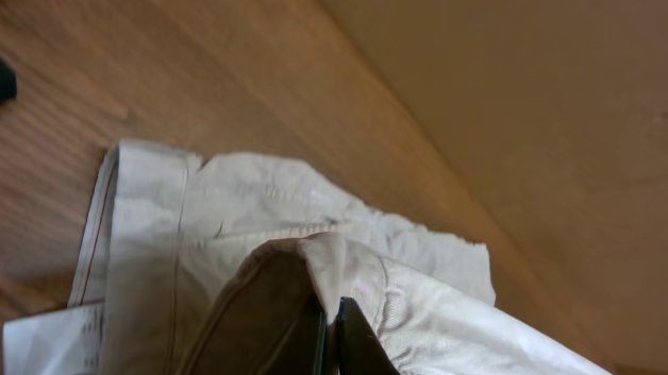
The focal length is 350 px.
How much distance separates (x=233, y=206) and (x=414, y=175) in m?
0.27

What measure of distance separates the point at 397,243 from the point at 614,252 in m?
0.42

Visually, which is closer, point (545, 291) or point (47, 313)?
point (47, 313)

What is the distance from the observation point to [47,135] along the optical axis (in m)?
0.21

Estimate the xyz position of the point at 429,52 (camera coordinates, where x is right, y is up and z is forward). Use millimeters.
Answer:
(110, 156, 400)

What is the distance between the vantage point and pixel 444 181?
0.50 meters

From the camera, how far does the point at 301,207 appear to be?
0.963 feet

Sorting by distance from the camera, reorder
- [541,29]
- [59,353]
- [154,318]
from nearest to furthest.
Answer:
[59,353]
[154,318]
[541,29]

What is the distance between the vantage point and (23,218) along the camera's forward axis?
0.20 m

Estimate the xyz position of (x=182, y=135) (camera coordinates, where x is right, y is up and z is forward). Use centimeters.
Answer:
(-11.7, 4.0, 26.7)

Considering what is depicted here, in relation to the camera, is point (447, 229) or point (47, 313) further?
point (447, 229)

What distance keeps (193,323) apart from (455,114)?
0.39 m

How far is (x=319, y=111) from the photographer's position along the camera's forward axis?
36.9 cm

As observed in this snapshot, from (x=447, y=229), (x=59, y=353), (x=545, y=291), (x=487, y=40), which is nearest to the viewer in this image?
(x=59, y=353)

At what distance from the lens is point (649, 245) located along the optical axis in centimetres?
50.1

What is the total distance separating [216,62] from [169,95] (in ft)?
0.18

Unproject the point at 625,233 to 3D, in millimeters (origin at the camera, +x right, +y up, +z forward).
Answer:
(426, -67, 499)

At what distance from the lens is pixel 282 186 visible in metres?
0.28

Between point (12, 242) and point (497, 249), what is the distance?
589mm

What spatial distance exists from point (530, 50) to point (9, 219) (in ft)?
1.47

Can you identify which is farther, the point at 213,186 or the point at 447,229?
the point at 447,229

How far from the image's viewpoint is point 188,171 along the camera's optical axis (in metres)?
0.23

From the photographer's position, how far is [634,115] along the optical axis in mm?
366
